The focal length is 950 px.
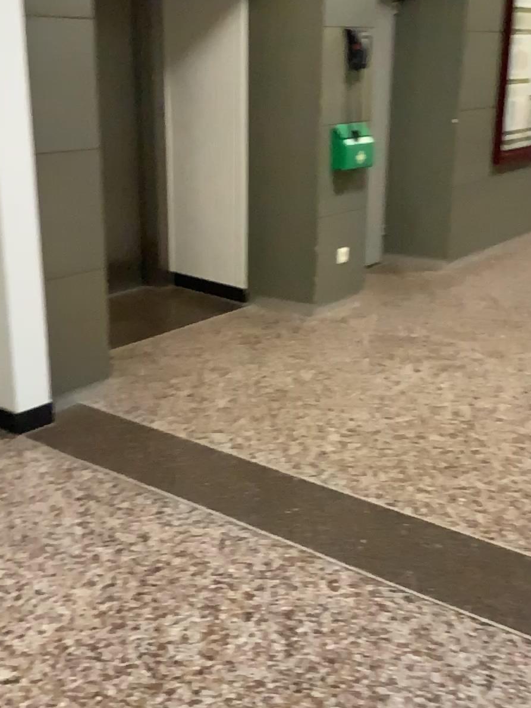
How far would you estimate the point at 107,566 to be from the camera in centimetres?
285

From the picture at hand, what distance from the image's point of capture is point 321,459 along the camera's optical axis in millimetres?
3600

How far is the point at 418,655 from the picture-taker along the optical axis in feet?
8.06

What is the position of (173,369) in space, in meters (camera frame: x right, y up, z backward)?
(-0.43, -0.08, -4.52)

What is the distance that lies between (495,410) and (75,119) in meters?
2.11

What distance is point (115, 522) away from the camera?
123 inches

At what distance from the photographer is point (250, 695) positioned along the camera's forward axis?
7.55ft

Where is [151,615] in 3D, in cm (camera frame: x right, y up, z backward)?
(-31, -72, -262)

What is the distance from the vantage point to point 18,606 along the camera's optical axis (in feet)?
8.67

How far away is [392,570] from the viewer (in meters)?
2.86

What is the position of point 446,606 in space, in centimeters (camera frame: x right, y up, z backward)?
(51, -71, -267)

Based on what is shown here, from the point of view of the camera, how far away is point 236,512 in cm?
320

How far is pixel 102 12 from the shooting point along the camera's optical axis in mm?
3818

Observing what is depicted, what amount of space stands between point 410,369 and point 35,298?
6.01 ft
